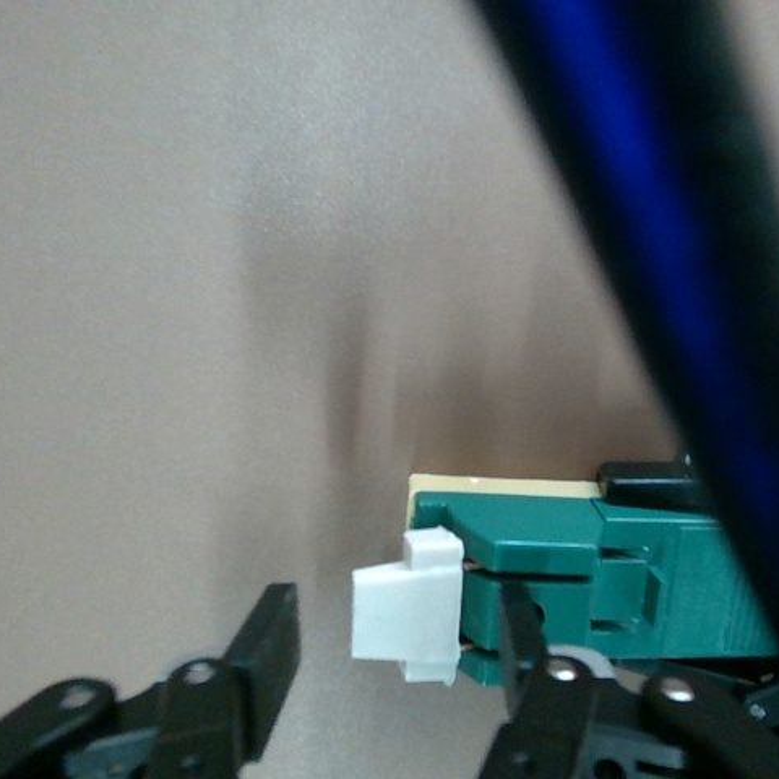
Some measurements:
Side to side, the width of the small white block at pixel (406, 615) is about twenty-seven millimetres.
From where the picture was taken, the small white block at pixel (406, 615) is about one hundred fifty-five millimetres away.
